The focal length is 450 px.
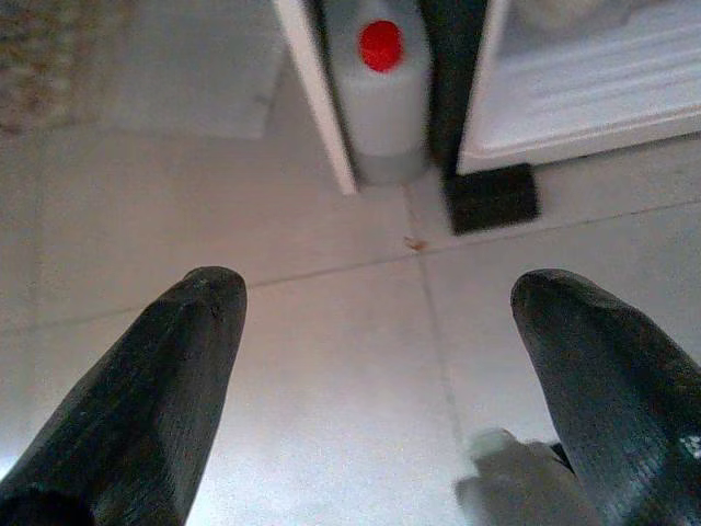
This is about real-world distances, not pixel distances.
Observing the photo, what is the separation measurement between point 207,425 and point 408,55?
1.321 feet

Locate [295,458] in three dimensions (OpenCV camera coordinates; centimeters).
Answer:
(-7.2, 23.6, 53.5)

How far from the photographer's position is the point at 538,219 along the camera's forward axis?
57.6 centimetres

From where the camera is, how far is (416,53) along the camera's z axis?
1.340 ft

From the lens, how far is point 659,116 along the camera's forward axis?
20.13 inches

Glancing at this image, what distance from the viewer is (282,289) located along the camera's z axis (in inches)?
23.34

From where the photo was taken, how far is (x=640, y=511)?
0.063 meters

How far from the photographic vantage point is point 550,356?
87mm

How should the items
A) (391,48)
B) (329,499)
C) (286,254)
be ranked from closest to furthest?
(391,48)
(329,499)
(286,254)

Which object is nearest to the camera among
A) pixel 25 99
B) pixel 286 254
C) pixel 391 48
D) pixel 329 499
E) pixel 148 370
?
pixel 148 370

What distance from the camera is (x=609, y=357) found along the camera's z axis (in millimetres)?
68

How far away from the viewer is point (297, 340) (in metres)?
0.572

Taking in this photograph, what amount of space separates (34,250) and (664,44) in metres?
0.888

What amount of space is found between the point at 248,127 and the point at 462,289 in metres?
0.394

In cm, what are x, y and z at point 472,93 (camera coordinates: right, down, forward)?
(11.0, -15.8, 41.7)

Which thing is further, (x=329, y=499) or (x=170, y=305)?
(x=329, y=499)

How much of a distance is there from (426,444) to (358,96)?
39.2cm

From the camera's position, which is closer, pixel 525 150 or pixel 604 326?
pixel 604 326

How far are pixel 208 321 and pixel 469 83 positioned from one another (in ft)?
1.285

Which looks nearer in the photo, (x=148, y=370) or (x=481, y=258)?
(x=148, y=370)

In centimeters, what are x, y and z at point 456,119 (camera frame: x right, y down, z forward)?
(10.3, -14.6, 45.7)

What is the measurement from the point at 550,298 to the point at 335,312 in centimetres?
49.7

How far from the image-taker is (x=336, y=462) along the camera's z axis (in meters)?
0.527
